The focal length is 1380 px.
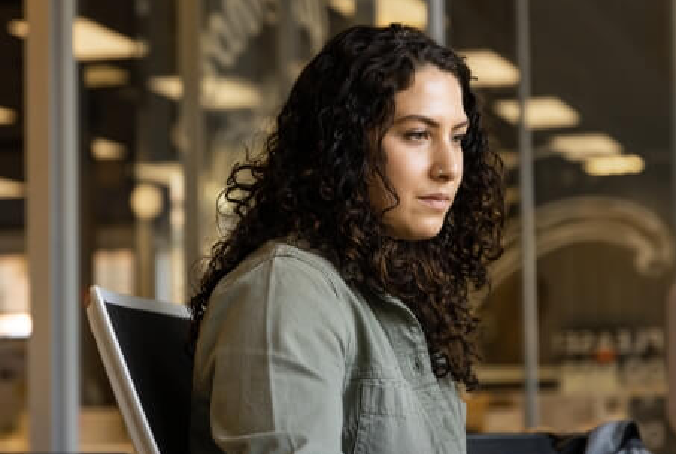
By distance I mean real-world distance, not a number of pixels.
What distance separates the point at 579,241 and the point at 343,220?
357cm

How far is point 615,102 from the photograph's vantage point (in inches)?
195

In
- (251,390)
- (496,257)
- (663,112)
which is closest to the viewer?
(251,390)

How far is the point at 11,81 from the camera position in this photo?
38.0ft

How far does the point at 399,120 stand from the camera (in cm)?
158

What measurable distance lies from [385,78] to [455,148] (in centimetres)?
11

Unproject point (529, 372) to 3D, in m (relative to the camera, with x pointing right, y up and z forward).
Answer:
(0.69, -0.53, 5.01)

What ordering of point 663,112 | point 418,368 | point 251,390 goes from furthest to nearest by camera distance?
point 663,112, point 418,368, point 251,390

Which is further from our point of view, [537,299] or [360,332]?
[537,299]

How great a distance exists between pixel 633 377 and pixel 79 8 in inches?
91.2

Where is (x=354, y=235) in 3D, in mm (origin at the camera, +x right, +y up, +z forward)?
(18, -9, 1526)

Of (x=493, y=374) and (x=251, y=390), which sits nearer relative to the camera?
(x=251, y=390)

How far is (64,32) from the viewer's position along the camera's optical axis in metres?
4.43

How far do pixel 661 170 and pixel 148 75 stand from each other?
219cm

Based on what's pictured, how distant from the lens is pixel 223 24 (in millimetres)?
5521

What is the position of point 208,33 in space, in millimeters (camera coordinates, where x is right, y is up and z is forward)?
(-521, 775, 5546)

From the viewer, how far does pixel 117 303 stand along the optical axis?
1.58 metres

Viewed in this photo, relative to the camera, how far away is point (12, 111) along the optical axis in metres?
12.7

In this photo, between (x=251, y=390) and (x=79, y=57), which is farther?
(x=79, y=57)

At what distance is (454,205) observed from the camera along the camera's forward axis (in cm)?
184

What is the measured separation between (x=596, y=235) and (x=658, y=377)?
55 cm

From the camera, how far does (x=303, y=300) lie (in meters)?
1.37

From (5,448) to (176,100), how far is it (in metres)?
9.94
